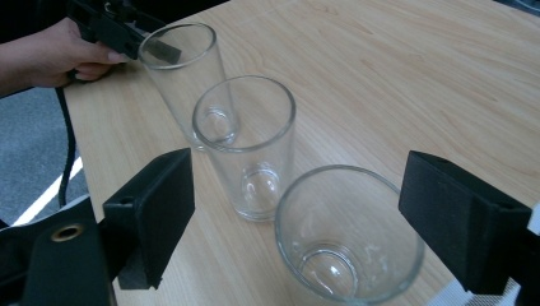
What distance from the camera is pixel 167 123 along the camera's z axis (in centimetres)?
32.1

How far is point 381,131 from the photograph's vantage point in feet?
0.939

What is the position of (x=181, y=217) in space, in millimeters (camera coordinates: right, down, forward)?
(-28, 21, 89)

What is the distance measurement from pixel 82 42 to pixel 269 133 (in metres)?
0.278

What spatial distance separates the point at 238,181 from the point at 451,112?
0.250m

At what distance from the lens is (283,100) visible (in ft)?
0.594

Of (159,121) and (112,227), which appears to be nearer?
(112,227)

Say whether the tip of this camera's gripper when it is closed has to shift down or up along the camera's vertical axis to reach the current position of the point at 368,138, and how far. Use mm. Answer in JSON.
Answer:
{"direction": "up", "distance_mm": 21}

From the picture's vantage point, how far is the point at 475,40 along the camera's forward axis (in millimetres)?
365

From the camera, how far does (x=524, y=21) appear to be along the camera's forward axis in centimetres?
38.0

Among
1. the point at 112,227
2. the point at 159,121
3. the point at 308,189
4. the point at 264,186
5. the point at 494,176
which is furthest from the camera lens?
the point at 159,121

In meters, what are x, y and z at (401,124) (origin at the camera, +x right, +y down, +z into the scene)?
(0.139, -0.030, 0.290)

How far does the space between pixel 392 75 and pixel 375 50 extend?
0.180 feet

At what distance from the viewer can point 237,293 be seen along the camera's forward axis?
0.680 ft

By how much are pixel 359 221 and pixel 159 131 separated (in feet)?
0.792

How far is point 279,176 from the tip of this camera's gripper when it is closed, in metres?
0.073

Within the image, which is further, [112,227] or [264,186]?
[264,186]

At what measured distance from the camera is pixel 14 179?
1.076 metres

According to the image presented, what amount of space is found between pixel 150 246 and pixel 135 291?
0.182 meters

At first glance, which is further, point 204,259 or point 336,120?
point 336,120

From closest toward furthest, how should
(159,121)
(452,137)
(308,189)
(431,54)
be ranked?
(308,189), (452,137), (159,121), (431,54)

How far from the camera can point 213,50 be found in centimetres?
21.6

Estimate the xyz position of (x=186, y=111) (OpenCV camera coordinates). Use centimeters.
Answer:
(-7.3, -3.6, 24.4)

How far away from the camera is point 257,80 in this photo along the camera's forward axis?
0.186m

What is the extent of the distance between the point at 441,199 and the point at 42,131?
5.101 ft

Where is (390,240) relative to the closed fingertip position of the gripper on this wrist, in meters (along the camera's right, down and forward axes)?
(0.055, 0.039, 0.032)

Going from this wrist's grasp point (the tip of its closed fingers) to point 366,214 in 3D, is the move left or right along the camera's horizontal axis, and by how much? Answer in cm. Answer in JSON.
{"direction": "right", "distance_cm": 4.5}
